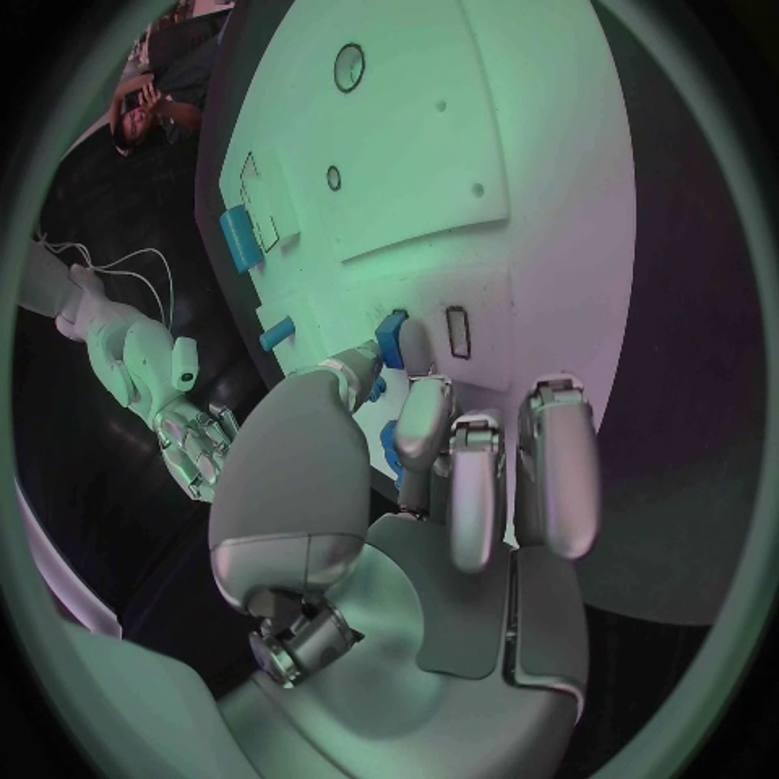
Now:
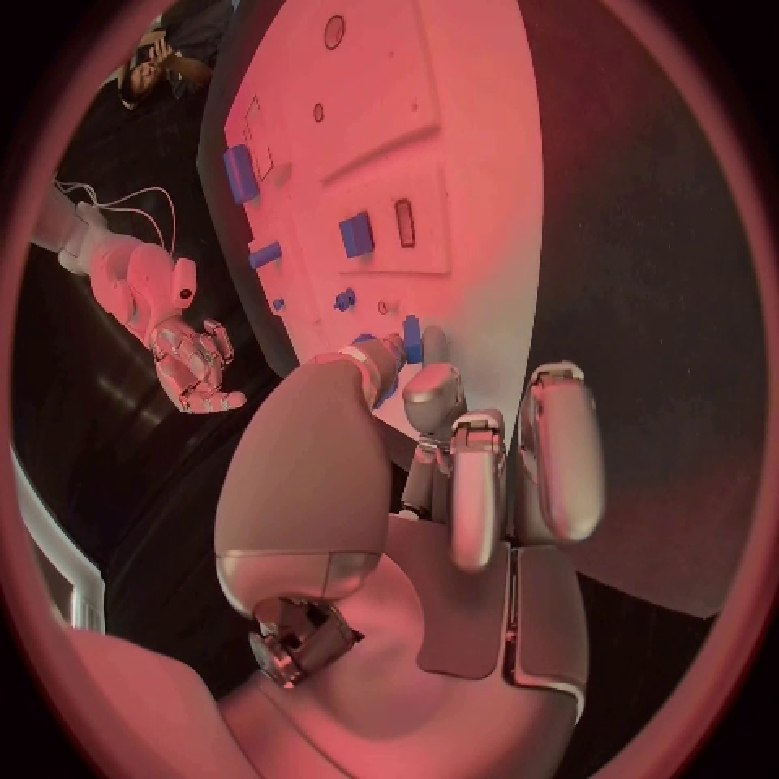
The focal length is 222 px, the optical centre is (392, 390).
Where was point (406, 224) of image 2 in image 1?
[460, 334]
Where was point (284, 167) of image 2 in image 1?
[293, 237]
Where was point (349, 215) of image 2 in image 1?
[382, 308]
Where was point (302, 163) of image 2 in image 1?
[315, 235]
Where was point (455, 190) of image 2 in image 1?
[522, 301]
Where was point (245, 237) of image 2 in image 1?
[251, 302]
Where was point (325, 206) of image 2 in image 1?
[348, 291]
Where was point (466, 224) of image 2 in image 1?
[533, 341]
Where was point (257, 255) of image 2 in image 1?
[269, 335]
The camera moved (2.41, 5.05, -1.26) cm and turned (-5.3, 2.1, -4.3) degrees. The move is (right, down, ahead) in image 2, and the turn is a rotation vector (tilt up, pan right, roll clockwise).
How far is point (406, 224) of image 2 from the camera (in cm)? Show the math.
Match in image 1: (460, 334)
Lens distortion: too large to triangulate
Estimated depth ≈ 12.1 cm
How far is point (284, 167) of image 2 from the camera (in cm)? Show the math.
Match in image 1: (293, 237)
Lens distortion: too large to triangulate
Estimated depth ≈ 15.7 cm
